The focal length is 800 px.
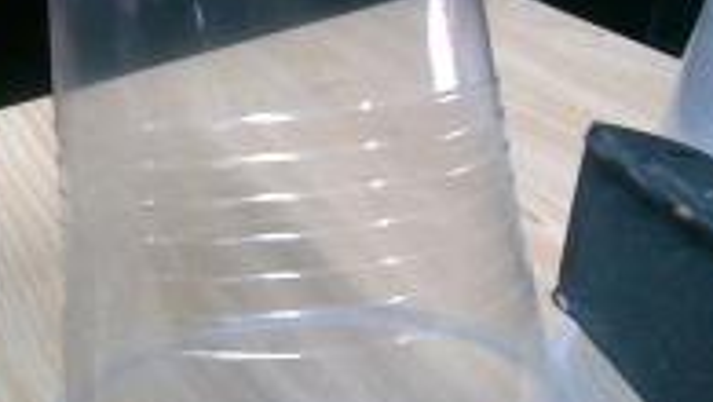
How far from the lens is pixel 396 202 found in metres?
0.08

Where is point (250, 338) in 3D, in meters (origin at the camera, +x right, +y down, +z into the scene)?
(-0.011, 0.014, 0.080)

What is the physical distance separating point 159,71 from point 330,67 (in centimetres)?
1.7

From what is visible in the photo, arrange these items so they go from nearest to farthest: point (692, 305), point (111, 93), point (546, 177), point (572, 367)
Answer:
1. point (111, 93)
2. point (692, 305)
3. point (572, 367)
4. point (546, 177)

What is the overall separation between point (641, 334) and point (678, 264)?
0.01 meters

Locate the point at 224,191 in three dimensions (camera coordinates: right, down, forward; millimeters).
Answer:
(-13, -1, 78)

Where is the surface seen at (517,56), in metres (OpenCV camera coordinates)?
(0.097, -0.091, 0.521)

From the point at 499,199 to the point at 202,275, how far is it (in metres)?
0.03

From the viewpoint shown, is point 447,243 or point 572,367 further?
point 572,367

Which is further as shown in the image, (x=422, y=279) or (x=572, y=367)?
(x=572, y=367)

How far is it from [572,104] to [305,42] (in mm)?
419

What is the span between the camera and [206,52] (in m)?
0.07

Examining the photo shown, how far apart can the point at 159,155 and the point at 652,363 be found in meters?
0.07

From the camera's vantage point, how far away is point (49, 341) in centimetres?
29.9

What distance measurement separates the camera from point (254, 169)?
0.256ft

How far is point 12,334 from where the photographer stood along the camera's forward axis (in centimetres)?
29.9

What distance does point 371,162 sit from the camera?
81mm

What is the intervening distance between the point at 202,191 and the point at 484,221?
0.03 m

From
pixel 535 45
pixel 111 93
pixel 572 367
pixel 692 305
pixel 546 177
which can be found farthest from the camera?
pixel 535 45

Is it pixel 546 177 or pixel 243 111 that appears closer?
pixel 243 111

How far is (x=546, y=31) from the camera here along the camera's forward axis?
0.56 meters

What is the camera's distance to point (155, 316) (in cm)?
7.9

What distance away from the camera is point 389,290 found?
0.08 m
